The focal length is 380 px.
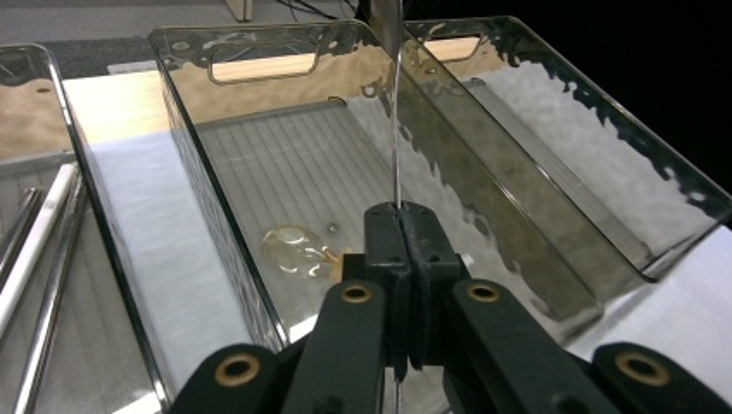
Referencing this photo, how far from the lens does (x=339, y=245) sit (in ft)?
0.838

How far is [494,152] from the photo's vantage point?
0.269 m

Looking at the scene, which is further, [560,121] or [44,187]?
[560,121]

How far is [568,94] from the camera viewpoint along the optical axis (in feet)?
1.190

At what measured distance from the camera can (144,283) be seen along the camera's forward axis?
210 mm

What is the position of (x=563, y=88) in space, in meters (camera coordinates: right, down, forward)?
(0.194, -0.117, 0.366)

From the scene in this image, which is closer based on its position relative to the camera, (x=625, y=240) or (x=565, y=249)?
(x=565, y=249)

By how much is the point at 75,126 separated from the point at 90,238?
75 mm

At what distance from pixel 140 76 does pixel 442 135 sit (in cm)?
24.1

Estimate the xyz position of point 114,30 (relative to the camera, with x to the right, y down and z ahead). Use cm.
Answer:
(-90.4, -64.0, 133.7)

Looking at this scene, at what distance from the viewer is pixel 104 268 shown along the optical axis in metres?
0.206

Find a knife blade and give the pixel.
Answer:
[387, 23]

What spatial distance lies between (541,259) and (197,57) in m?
0.252

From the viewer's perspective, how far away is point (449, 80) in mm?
287

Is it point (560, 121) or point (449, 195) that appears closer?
point (449, 195)

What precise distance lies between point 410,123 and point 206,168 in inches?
6.09

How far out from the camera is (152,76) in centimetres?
30.6

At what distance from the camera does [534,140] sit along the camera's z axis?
0.397 meters
